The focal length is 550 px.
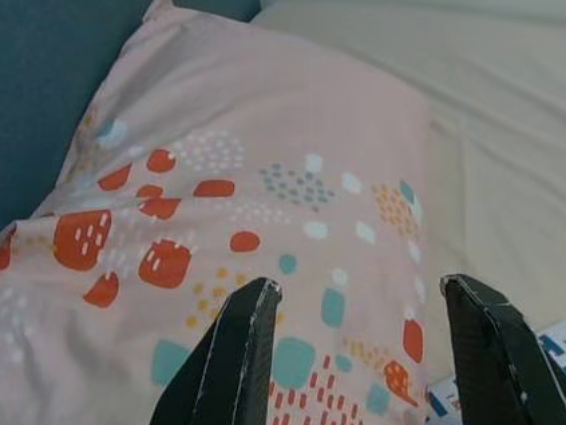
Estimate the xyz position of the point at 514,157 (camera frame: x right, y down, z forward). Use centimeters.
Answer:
(29.8, -7.2, 68.3)

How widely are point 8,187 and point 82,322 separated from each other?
19.9cm

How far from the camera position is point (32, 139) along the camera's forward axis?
0.508 metres

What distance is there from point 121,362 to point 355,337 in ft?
0.483

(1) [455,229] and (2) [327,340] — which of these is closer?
(2) [327,340]

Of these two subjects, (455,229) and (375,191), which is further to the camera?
(455,229)

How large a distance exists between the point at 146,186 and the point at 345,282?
17.0 centimetres

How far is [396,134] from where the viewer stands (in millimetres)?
574

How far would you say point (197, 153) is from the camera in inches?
18.24

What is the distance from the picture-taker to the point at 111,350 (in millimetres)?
339

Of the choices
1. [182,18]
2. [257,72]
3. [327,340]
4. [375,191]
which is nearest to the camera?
[327,340]

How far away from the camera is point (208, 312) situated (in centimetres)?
34.9

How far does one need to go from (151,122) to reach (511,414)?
46.7cm

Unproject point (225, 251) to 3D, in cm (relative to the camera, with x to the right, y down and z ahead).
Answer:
(-3.9, 2.7, 38.1)

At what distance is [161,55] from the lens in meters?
0.595

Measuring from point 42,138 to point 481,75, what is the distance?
0.621m

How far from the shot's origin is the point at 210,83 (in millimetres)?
545

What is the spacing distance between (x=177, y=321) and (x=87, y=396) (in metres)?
0.065

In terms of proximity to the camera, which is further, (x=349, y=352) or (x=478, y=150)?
(x=478, y=150)

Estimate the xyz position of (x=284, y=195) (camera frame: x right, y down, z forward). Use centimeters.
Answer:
(0.1, -1.3, 43.0)

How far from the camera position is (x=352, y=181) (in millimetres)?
470

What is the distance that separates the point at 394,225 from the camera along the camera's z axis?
1.509 ft

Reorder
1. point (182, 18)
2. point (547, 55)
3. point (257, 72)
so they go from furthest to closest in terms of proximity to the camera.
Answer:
point (547, 55)
point (182, 18)
point (257, 72)
